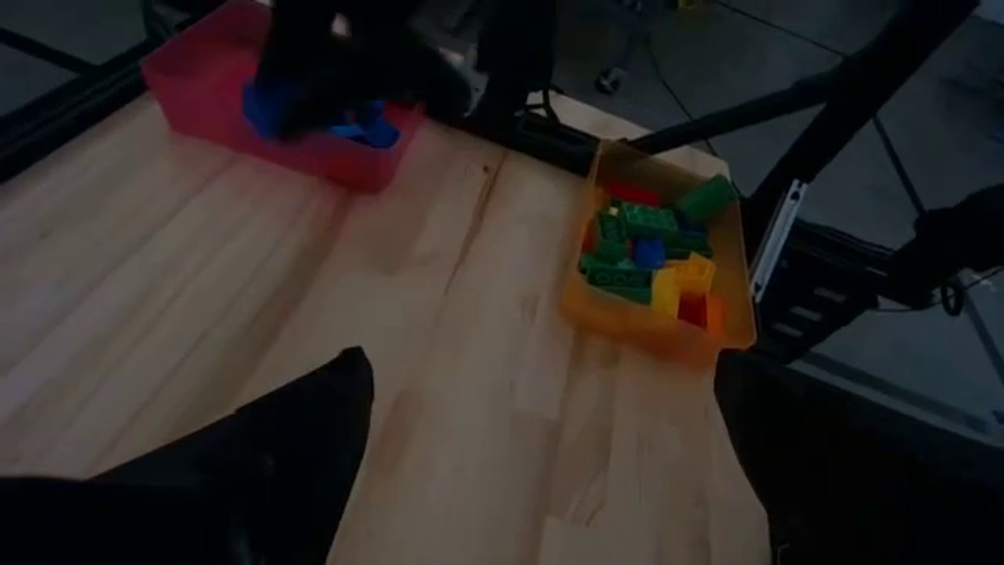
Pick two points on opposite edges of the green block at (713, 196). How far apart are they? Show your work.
Physical size: about 6.6 cm
Endpoints: (684, 214), (731, 186)
Apparent size = sqrt((731 - 684)^2 + (214 - 186)^2) = 55 px
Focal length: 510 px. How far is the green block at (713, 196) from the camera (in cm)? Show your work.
Depth = focal length * physical size / apparent size = 510 * 6.6 / 55 = 61.2 cm
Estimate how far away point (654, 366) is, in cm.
50.4
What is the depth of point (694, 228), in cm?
61.2
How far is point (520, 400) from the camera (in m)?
0.441
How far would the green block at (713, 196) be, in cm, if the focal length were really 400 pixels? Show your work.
Depth = focal length * physical size / apparent size = 400 * 6.6 / 55 = 48.0 cm
